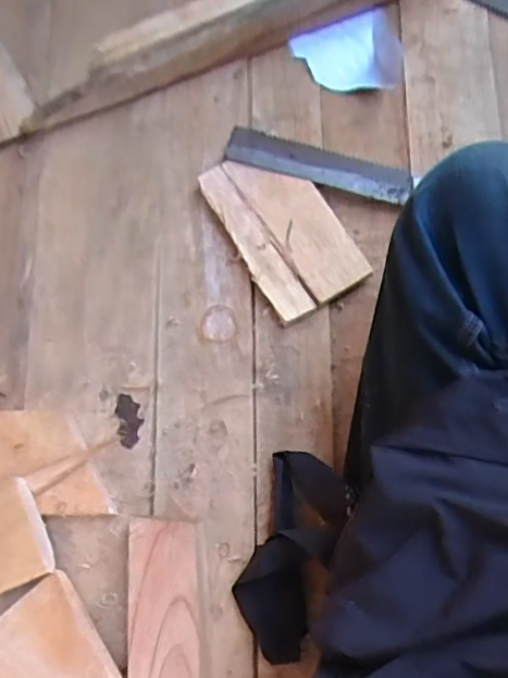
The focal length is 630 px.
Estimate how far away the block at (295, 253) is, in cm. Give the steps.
Edge pixels: (219, 163), (313, 311)
Real size ≈ 17.1 cm
Size in pixels = √((313 - 219)² + (311 - 163)²) = 175 px
Distance = focal length · real size / size in pixels = 630 · 17.1 / 175 = 61.6 cm
